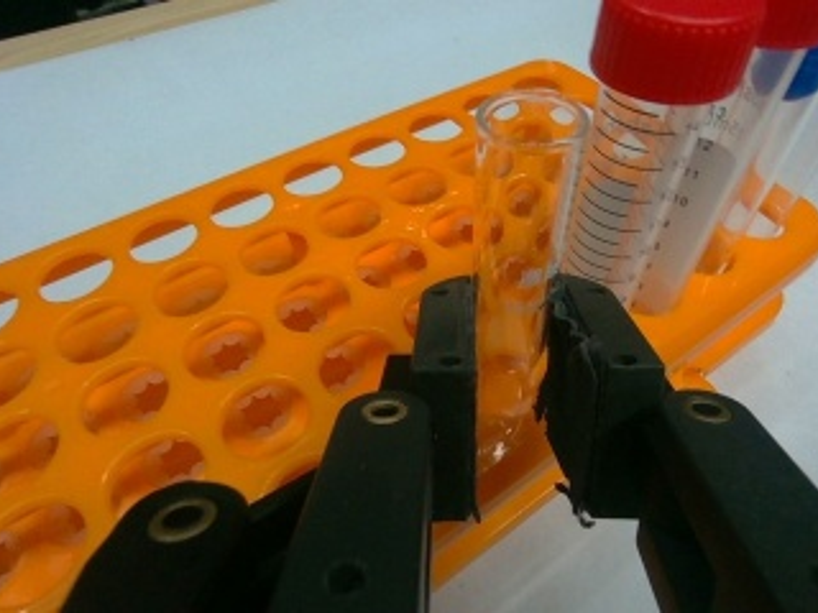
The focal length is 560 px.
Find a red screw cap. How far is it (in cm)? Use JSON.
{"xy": [673, 44], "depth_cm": 6.8}
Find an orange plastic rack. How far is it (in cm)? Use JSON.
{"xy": [149, 358], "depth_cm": 12.6}
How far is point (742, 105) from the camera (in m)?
0.09
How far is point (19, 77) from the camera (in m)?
0.30
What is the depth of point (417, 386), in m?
0.07
